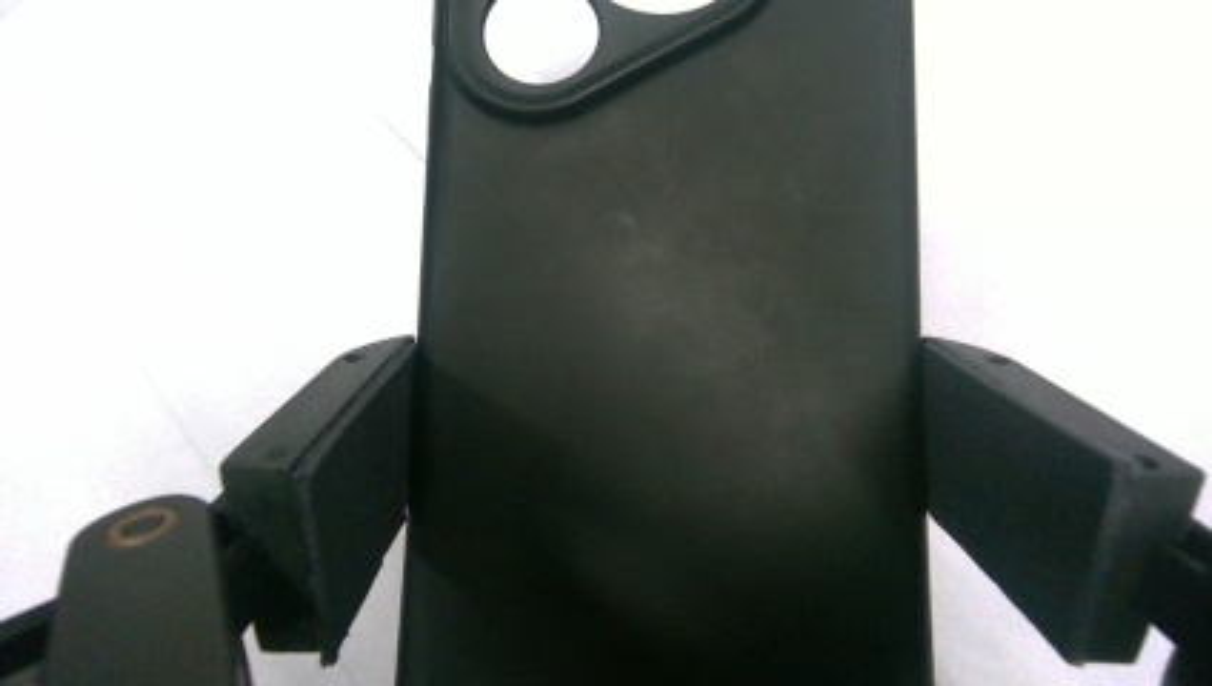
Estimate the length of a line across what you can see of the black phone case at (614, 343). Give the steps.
Physical size ≈ 6.7 cm
Endpoints: (421, 343), (916, 343)
Size in the image = 916 - 421 = 495 px
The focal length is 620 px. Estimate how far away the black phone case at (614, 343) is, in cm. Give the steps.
Distance = focal length · physical size / size in the image = 620 · 6.7 / 495 = 8.4 cm
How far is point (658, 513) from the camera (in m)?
0.083
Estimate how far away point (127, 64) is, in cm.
19.1
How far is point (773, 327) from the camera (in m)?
0.084
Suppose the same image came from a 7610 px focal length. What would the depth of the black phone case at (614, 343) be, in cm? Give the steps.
Distance = focal length · physical size / size in the image = 7610 · 6.7 / 495 = 103.0 cm
